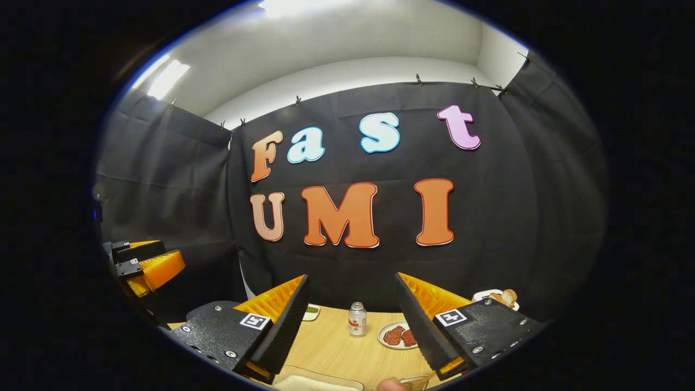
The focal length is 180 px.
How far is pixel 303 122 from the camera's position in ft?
2.874

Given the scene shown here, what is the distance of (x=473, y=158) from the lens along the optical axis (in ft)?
1.981

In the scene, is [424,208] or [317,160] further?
[317,160]

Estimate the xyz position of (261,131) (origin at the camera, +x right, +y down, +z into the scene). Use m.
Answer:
(-0.581, -0.504, 0.972)

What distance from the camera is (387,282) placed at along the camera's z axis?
673mm

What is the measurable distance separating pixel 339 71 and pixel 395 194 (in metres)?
1.062

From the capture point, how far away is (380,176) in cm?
72.4

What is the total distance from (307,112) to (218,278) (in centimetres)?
126.7

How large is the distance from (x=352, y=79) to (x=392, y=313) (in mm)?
1509

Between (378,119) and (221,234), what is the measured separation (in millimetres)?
1167

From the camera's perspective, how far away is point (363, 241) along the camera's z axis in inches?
28.48

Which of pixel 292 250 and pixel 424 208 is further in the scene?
pixel 292 250

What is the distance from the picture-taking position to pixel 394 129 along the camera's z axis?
722 mm

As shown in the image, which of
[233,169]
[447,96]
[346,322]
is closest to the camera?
[346,322]

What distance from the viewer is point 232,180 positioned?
0.976m

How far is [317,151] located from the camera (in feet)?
2.703

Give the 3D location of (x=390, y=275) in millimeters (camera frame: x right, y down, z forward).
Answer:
(176, 379, 675)
